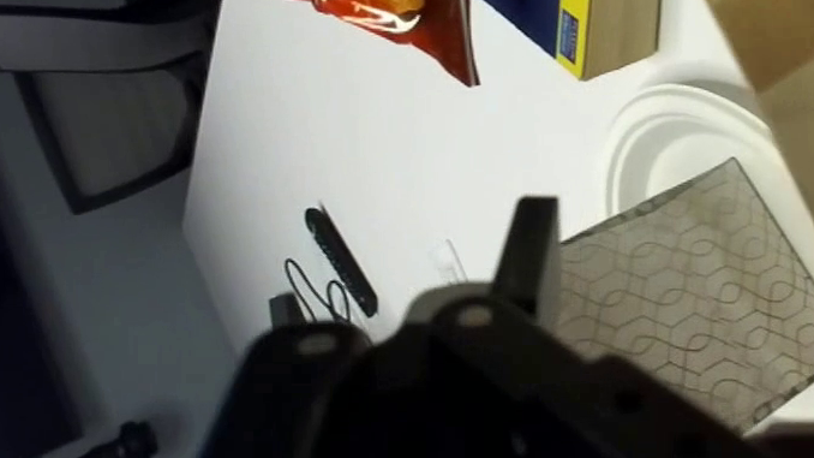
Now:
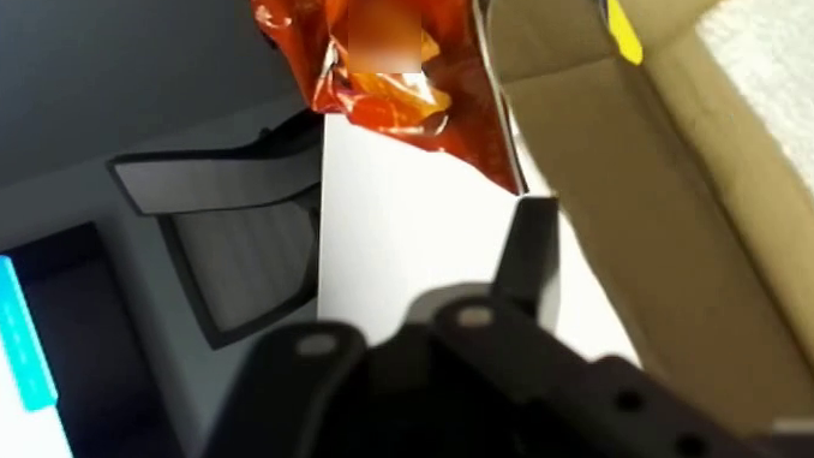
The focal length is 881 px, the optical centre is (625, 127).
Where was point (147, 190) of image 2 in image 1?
[6, 45]
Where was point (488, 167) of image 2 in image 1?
[448, 61]
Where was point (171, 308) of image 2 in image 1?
[24, 169]
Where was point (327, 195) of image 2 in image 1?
[216, 67]
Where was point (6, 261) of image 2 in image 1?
out of view
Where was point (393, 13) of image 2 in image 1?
out of view
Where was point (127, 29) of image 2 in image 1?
out of view
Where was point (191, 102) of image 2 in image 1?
out of view
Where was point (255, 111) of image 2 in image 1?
out of view
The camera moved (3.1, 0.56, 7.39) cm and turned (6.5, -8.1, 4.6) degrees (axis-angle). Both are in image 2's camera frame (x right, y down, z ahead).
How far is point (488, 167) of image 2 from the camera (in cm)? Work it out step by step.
Match in image 1: (448, 61)
Lens distortion: small
Without the rotation = (448, 61) rotated by (-6.5, 8.1, -4.6) degrees = (574, 171)
Disparity in x = 574 − 488 = 86 px
Pixels from centre = 574 − 625 = -51 px
Depth = (focal length × move right − pixels from centre × move ahead) ÷ disparity = (881 × 3.1 − (-51) × 7.39) ÷ 86 = (2731.1 − (-376.89)) ÷ 86 = 3107.99 ÷ 86 = 36.1 cm
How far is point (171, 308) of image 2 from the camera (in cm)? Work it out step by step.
Match in image 1: (24, 169)
Lens distortion: small
Without the rotation = (24, 169) rotated by (-6.5, 8.1, -4.6) degrees = (193, 303)
Disparity in x = 193 − 171 = 22 px
Pixels from centre = 193 − 625 = -432 px
Depth = (focal length × move right − pixels from centre × move ahead) ÷ disparity = (881 × 3.1 − (-432) × 7.39) ÷ 22 = (2731.1 − (-3192.48)) ÷ 22 = 5923.58 ÷ 22 = 269.3 cm
